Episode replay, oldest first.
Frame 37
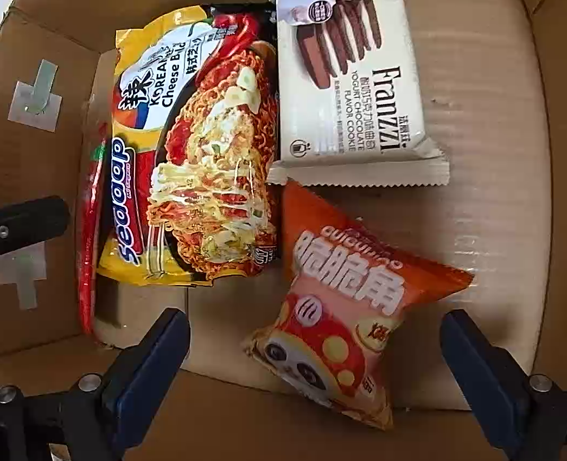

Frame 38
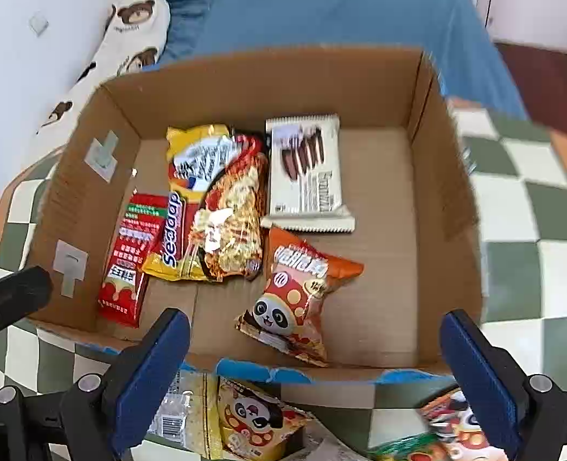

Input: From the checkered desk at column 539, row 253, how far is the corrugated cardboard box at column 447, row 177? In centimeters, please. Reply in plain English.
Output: Around 13.6 centimetres, point to point.
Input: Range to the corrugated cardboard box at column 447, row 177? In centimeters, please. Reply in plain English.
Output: About 21.9 centimetres from the camera.
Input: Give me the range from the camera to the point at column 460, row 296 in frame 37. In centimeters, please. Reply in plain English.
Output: It's 13.7 centimetres away.
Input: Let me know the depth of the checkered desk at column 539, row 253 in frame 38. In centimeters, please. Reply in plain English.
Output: The depth is 24.6 centimetres.
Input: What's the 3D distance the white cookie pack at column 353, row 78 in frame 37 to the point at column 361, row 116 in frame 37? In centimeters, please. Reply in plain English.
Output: My estimate is 1.7 centimetres.
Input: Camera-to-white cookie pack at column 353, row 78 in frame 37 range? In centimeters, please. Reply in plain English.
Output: Roughly 12.5 centimetres from the viewpoint.
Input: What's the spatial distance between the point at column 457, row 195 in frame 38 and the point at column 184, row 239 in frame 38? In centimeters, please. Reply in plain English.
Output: About 21.5 centimetres, straight-line.
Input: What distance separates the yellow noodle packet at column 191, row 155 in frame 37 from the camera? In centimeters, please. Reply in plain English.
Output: Estimated at 14.5 centimetres.
